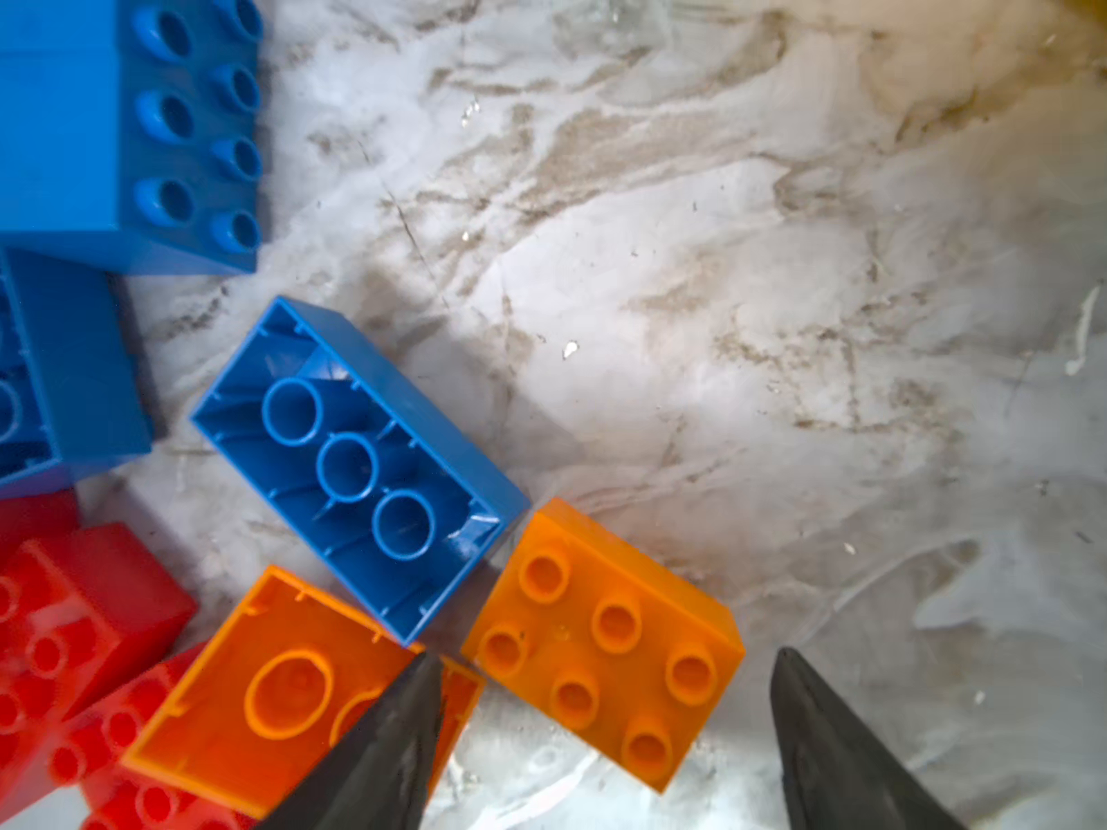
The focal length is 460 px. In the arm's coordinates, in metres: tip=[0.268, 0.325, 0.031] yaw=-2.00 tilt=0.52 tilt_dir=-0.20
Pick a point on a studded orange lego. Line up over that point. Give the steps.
Studded orange lego: pixel (605, 644)
Going straight down, the gripper lands at: (610, 677)
Error right in the image ≈ 0.000 m
Error up in the image ≈ 0.010 m
Image right, in the arm's axes = (cos(yaw), sin(yaw)) = (cos(-2.00), sin(-2.00)) = (-0.416, -0.909)
Image up, in the arm's axes = (-sin(yaw), cos(yaw)) = (0.909, -0.416)
Move = error right × image right + error up × image up = 0.000 × (-0.416, -0.909) + 0.010 × (0.909, -0.416) = (0.009, -0.004) m
Goal = tip + move = (0.268, 0.325) + (0.009, -0.004) = (0.277, 0.321) m
Length of the move = √(0.009² + (-0.004)²) = 0.010 m
Lined up already (within 0.02 m)? 0.010 < 0.02, so yes
